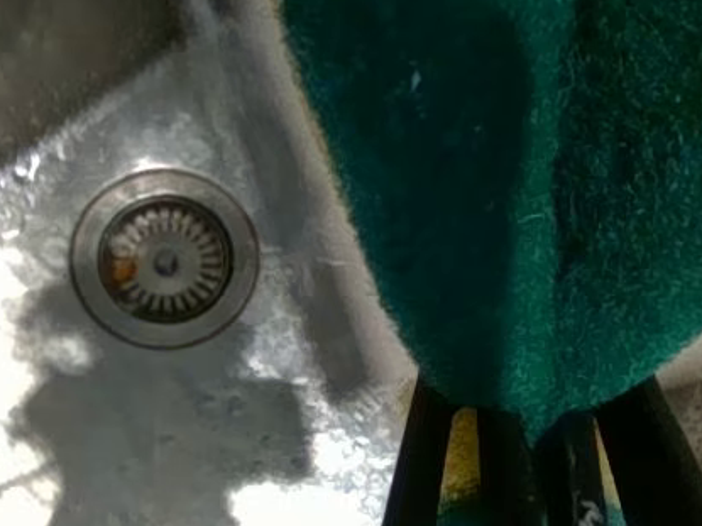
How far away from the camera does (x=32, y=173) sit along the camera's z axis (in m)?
0.738

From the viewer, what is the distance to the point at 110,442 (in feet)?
2.291

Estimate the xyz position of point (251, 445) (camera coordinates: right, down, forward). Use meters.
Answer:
(-0.064, 0.117, 0.705)

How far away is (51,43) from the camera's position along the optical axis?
657 mm

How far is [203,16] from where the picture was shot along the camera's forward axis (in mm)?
751

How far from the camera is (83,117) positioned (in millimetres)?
747

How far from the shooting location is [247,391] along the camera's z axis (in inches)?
28.14

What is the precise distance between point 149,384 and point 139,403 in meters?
0.013

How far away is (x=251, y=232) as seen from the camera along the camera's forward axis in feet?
2.444

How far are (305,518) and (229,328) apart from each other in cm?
13.2

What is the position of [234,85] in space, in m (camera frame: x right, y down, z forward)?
(-0.078, -0.119, 0.768)

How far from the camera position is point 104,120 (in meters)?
0.752

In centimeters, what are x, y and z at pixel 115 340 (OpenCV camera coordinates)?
(-14.9, 5.1, 71.6)

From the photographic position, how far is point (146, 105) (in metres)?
0.759
